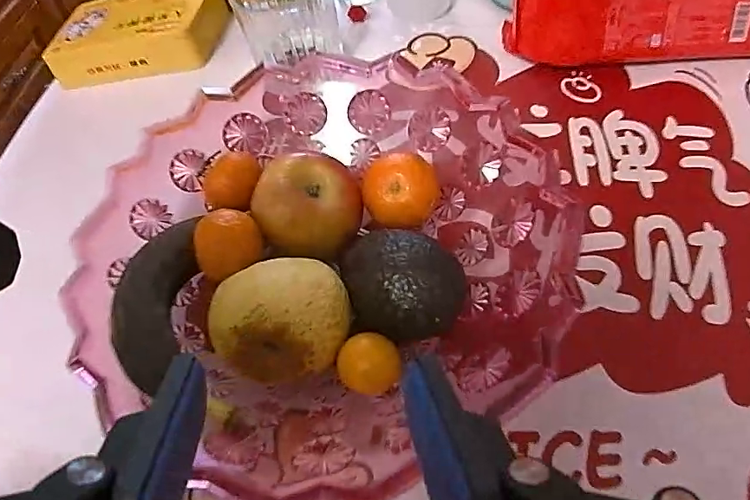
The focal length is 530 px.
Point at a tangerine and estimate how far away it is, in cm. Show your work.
Pixel: (401, 187)
Edge pixels: (362, 190), (439, 190)
Apparent span = 439 - 362 = 77 px
Physical span ≈ 4.4 cm
Depth = focal length * physical span / apparent span = 530 * 4.4 / 77 = 30.3 cm
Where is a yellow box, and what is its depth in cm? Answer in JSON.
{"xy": [151, 31], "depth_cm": 46.1}
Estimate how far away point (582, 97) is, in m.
0.366
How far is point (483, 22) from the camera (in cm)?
43.9
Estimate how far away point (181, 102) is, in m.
0.462
